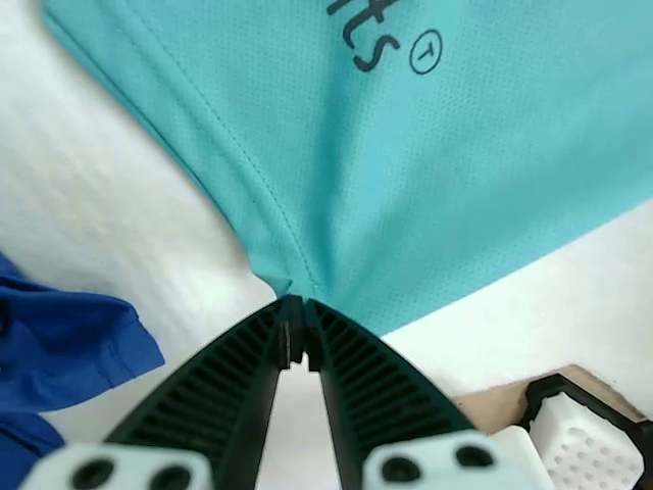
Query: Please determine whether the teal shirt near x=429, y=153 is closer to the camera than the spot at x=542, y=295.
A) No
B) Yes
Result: B
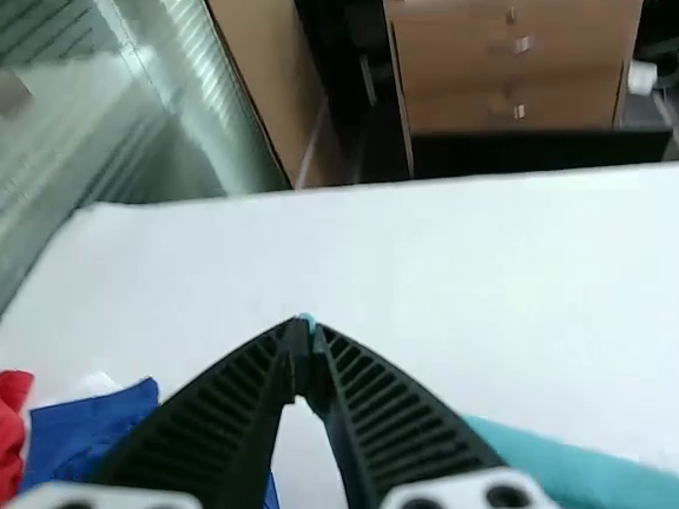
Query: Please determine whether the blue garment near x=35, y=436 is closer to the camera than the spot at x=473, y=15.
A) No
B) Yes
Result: B
